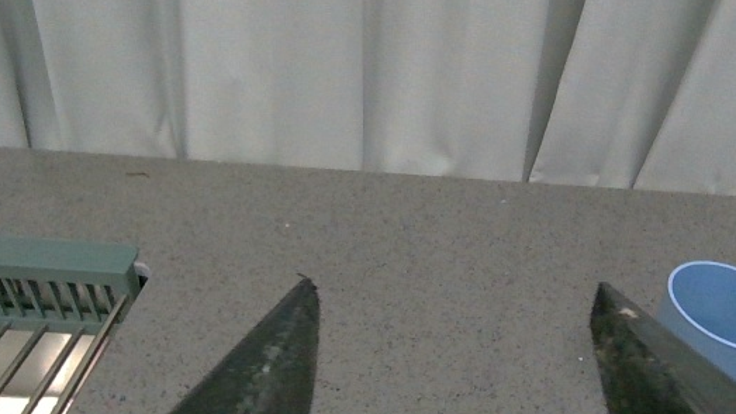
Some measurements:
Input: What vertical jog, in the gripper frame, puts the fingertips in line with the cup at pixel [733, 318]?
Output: down 20.2 cm
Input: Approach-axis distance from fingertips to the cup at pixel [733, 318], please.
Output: 21.8 cm
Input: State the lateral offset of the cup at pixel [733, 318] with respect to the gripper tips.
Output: right 22.8 cm
